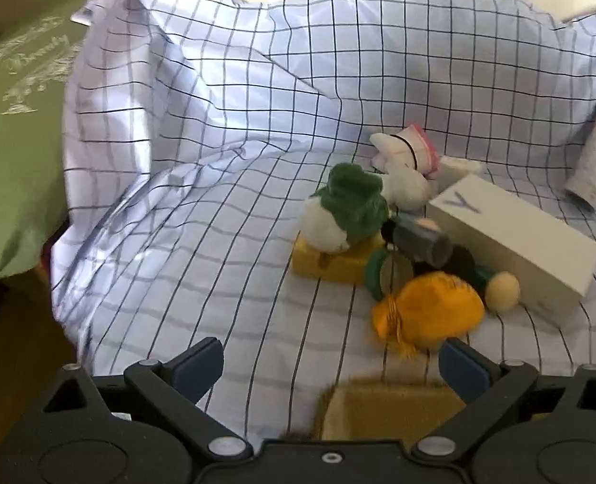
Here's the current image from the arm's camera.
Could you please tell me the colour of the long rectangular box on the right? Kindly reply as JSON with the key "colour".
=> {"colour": "white"}
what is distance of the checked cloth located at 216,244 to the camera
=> ~37.1 centimetres
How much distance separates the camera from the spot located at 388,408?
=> ~23.0 centimetres
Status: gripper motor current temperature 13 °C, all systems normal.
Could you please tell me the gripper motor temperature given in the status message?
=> The gripper motor temperature is 13 °C.
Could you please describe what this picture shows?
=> A dark two-fingered gripper faces a small pile of assorted objects, including an orange pouch-like item, a green and white item and a white box, on a checked cloth.
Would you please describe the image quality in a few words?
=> Slightly soft and grainy
